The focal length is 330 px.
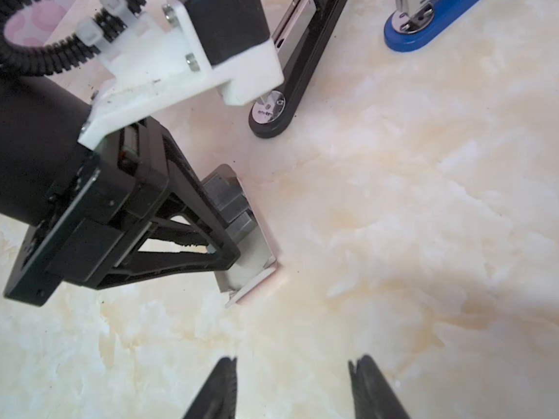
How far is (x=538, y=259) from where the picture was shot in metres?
0.150

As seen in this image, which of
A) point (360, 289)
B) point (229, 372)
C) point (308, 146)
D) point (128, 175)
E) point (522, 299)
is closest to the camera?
point (229, 372)

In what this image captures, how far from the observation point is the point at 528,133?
0.170 m

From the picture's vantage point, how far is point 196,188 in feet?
0.649

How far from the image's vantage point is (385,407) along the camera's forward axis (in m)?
0.074

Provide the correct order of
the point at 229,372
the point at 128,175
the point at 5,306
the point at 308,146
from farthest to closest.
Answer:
the point at 5,306 → the point at 308,146 → the point at 128,175 → the point at 229,372

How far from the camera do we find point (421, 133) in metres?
0.197

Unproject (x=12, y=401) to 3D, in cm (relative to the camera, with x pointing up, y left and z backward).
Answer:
(-13.8, 20.8, -27.2)

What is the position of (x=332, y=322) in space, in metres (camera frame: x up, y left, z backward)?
(-0.058, -0.029, -0.183)

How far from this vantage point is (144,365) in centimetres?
22.9

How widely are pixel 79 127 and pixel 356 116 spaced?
163 millimetres

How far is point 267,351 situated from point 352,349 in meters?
0.050

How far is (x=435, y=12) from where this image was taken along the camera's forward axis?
211 millimetres

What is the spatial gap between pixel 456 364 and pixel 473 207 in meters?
0.073

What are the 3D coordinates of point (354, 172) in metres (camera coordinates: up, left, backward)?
(0.023, -0.048, -0.208)

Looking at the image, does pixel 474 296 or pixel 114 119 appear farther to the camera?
pixel 474 296

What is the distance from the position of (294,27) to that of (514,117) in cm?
15.8

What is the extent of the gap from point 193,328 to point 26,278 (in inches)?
4.48

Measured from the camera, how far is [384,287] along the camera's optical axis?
17.7 centimetres

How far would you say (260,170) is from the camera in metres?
0.243

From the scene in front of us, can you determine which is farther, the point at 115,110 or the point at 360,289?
the point at 360,289

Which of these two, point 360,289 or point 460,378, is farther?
point 360,289

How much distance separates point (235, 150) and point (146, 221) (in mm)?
125
